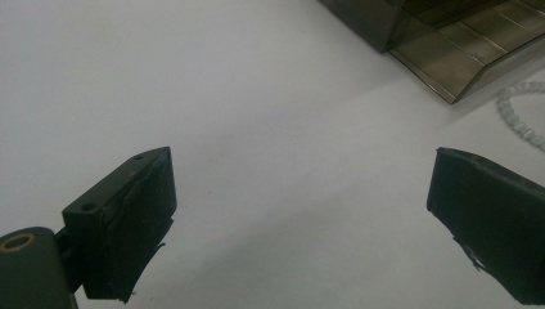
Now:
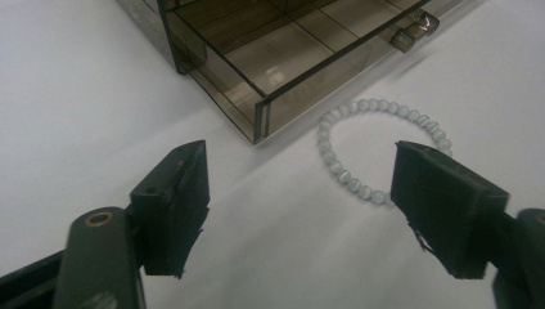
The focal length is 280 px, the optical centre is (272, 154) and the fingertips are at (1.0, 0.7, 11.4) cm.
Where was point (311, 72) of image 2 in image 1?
[519, 49]
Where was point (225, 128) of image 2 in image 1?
[422, 92]
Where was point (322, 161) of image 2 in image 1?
[505, 123]
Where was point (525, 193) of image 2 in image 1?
out of view
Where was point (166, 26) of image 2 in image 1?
[398, 12]
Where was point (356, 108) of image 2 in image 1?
[528, 88]
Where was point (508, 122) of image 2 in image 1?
out of view
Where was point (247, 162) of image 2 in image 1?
[444, 118]
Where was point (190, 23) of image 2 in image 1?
[411, 10]
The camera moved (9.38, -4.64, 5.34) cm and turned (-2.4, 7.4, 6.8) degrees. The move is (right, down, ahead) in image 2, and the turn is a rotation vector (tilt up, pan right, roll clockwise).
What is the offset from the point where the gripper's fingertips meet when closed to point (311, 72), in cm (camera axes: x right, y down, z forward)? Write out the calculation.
In image 1: (519, 49)
Lens distortion: small
Corrected for the turn = (519, 49) rotated by (2.4, -7.4, -6.8) degrees = (451, 22)
Shift in x = 451 - 311 = 140 px
Pixels from centre = 451 - 272 = 179 px
Depth = (focal length * move right - pixels from centre * move ahead) / shift = (280 * 9.38 - 179 * 5.34) / 140 = (2626.4 - 955.86) / 140 = 1670.54 / 140 = 11.9 cm
Right of the camera = (x - centre x) * depth / focal length = (311 - 272) * 11.9 / 280 = 1.7 cm
Down from the camera = (y - centre y) * depth / focal length = (72 - 154) * 11.9 / 280 = -3.5 cm
Offset = (right, down, depth) - fingertips = (1.7, -3.5, 11.9) - (1.0, 0.7, 11.4) = (0.7, -4.2, 0.5) cm
Between the fingers? no
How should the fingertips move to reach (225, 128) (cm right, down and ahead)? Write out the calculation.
In image 1: (422, 92)
Lens distortion: small
Corrected for the turn = (422, 92) rotated by (2.4, -7.4, -6.8) degrees = (371, 69)
Shift in x = 371 - 225 = 146 px
Pixels from centre = 371 - 272 = 99 px
Depth = (focal length * move right - pixels from centre * move ahead) / shift = (280 * 9.38 - 99 * 5.34) / 146 = (2626.4 - 528.66) / 146 = 2097.74 / 146 = 14.4 cm
Right of the camera = (x - centre x) * depth / focal length = (225 - 272) * 14.4 / 280 = -2.4 cm
Down from the camera = (y - centre y) * depth / focal length = (128 - 154) * 14.4 / 280 = -1.3 cm
Offset = (right, down, depth) - fingertips = (-2.4, -1.3, 14.4) - (1.0, 0.7, 11.4) = (-3.4, -2.0, 3.0) cm
Between the fingers? no
